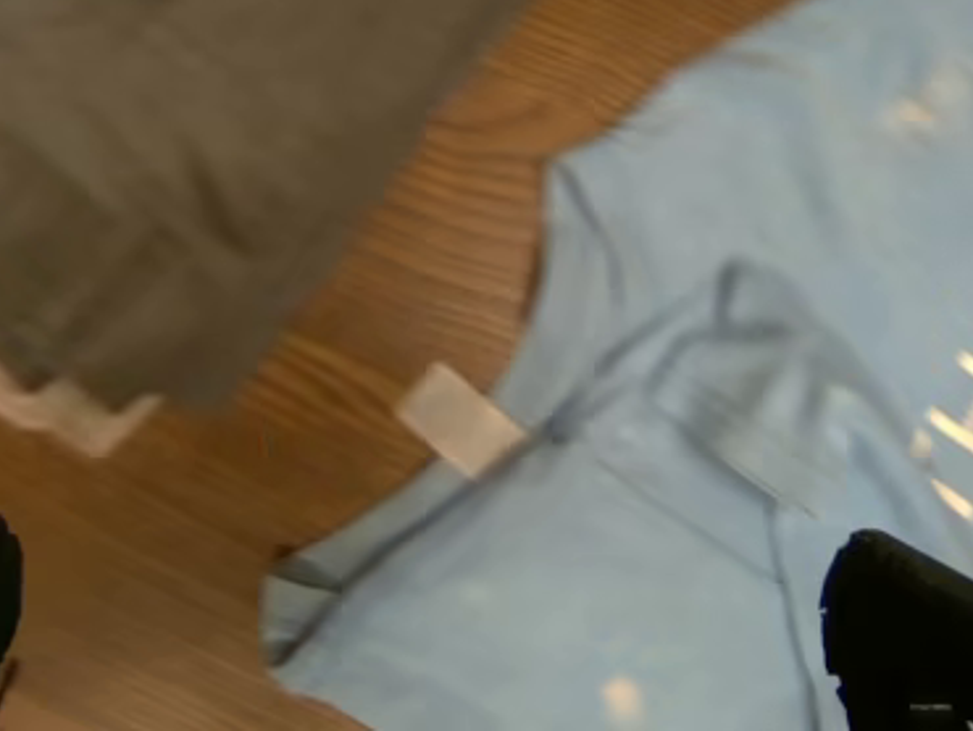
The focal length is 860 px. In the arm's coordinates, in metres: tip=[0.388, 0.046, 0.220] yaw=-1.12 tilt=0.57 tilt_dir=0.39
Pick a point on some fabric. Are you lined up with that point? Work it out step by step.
Fabric: pixel (903, 322)
Where the gripper would land: (402, 415)
Gap right in the picture ≈ 0.191 m
Gap up in the picture ≈ 0.036 m
Picture right, in the arm's axes = (cos(yaw), sin(yaw)) = (cos(-1.12), sin(-1.12)) = (0.436, -0.900)
Picture up, in the arm's axes = (-sin(yaw), cos(yaw)) = (0.900, 0.436)
Move = gap right × picture right + gap up × picture up = 0.191 × (0.436, -0.900) + 0.036 × (0.900, 0.436) = (0.116, -0.156) m
New position = tip + move = (0.388, 0.046) + (0.116, -0.156) = (0.504, -0.110) m
Length of the move = √(0.116² + (-0.156)²) = 0.194 m
Lined up (within 0.02 m)? 0.194 ≥ 0.02, so no
